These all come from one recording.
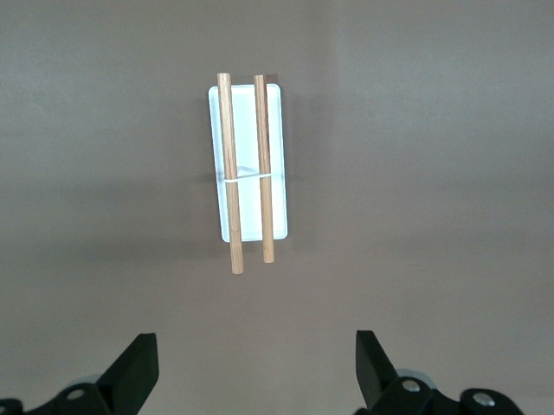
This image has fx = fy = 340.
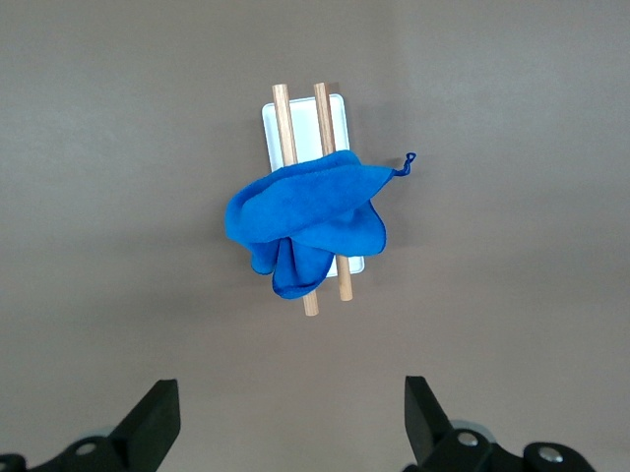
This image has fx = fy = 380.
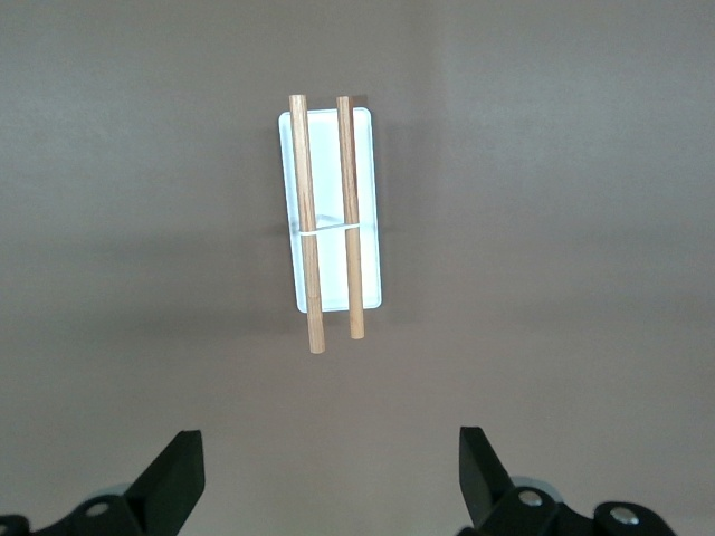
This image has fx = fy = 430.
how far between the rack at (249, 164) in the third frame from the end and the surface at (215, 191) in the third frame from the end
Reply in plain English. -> I'd say 7.0 cm.
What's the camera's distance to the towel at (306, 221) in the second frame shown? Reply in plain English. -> Around 37.4 cm.
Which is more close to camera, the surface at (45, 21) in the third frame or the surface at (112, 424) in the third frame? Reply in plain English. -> Closer: the surface at (45, 21) in the third frame
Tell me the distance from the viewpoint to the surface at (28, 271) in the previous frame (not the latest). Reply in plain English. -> The depth is 53.6 cm.
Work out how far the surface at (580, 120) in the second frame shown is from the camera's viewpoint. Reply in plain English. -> It's roughly 49.9 cm from the lens.
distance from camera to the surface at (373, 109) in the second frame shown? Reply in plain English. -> Somewhere near 49.5 cm.
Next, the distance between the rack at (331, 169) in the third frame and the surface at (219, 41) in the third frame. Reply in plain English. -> That's roughly 18.4 cm.
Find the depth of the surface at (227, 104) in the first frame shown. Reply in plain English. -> I'd say 37.2 cm.
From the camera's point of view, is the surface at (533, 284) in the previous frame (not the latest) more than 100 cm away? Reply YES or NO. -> NO.
